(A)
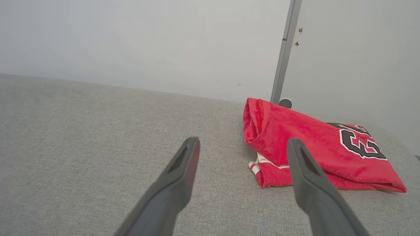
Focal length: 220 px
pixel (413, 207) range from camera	10.1 in
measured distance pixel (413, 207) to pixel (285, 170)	7.1 in
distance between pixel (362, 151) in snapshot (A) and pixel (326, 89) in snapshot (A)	17.6 in
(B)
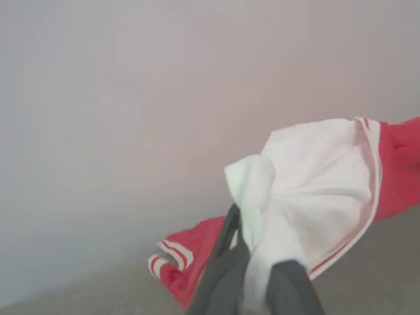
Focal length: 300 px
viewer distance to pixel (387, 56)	13.5 in
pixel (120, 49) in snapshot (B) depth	12.0 in
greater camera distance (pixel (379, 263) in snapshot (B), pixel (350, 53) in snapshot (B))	pixel (350, 53) in snapshot (B)
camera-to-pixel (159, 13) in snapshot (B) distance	11.3 in
